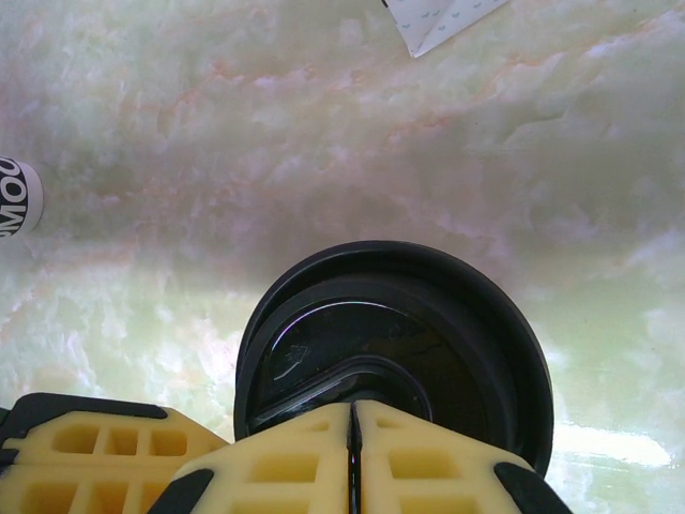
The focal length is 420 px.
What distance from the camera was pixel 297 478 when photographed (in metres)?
0.07

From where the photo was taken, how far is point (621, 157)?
180 mm

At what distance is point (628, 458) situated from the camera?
185 millimetres

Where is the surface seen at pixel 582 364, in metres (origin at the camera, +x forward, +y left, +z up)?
(0.190, -0.109, -0.049)

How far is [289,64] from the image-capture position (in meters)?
0.24

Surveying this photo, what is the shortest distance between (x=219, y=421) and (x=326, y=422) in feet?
0.75

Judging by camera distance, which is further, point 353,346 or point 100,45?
point 100,45

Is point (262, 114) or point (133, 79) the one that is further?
point (133, 79)

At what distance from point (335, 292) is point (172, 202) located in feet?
0.70

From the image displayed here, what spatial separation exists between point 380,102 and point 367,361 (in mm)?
158

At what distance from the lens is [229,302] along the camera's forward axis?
0.27m

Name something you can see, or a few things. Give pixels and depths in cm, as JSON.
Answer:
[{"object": "lid", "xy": [471, 322], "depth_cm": 11.1}]

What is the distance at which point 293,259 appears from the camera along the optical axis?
0.25 m

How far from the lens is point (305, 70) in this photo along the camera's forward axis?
240 mm

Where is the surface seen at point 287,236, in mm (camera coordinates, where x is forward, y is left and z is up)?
(250, 35, 13)

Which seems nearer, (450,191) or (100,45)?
(450,191)

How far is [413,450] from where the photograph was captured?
0.07m

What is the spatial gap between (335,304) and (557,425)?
0.15 metres
